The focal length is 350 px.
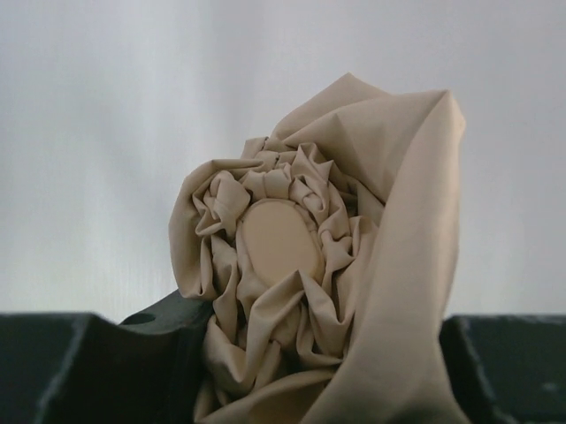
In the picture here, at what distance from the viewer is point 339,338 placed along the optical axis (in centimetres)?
7.6

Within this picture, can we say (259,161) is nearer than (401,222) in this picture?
No

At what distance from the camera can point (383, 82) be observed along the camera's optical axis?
40.4 cm

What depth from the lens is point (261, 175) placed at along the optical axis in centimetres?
9.2

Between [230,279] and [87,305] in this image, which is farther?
[87,305]

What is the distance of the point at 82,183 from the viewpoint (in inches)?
12.20

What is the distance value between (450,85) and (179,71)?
0.333m

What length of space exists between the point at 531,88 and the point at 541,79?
1.01 inches

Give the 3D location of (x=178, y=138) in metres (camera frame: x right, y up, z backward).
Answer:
(-0.103, 0.072, -0.334)

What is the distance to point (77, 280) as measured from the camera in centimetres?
31.5

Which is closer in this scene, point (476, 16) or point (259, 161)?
point (259, 161)

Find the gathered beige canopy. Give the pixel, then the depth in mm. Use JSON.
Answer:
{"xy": [276, 320], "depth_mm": 74}

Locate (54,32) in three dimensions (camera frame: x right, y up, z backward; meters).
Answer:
(-0.198, 0.155, -0.294)

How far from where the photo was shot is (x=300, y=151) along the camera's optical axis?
0.313ft

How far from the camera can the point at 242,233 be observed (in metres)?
0.088

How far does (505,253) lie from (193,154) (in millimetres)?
452

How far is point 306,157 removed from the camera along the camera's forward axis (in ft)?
0.311

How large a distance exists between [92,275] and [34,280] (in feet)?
0.152
